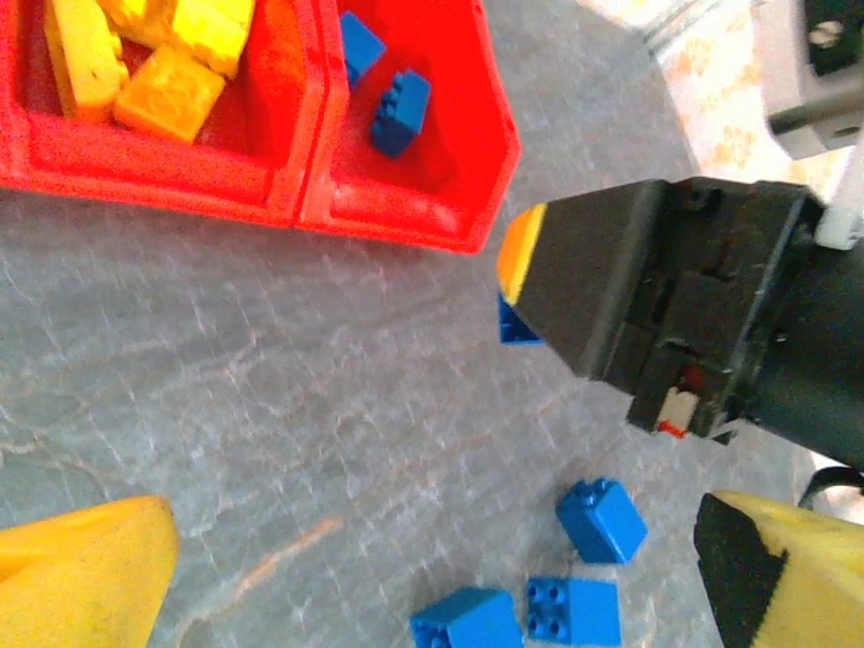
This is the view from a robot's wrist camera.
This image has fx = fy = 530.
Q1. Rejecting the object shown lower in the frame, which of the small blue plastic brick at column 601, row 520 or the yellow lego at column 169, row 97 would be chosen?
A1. the yellow lego

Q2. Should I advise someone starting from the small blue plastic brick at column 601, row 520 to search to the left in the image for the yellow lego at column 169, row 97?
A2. yes

